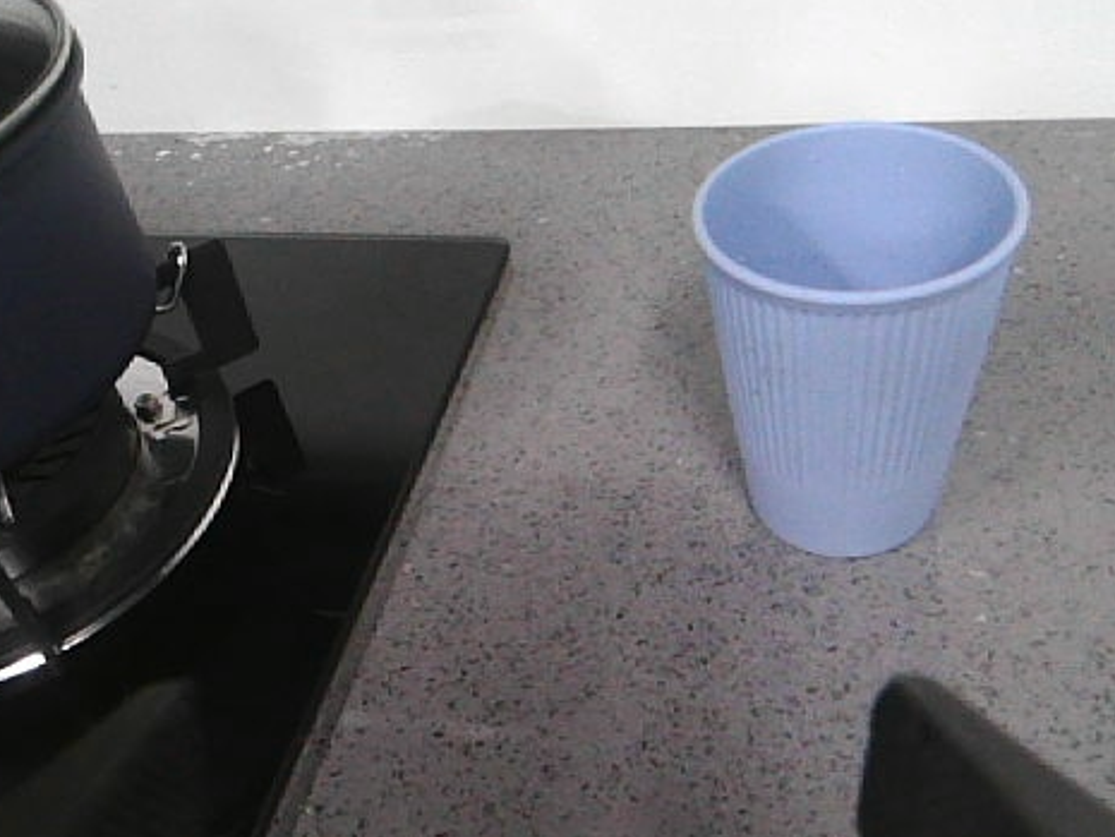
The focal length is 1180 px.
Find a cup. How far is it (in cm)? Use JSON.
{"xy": [857, 241], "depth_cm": 34.1}
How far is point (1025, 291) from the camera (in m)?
0.436
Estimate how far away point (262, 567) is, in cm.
37.7
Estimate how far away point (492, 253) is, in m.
0.487
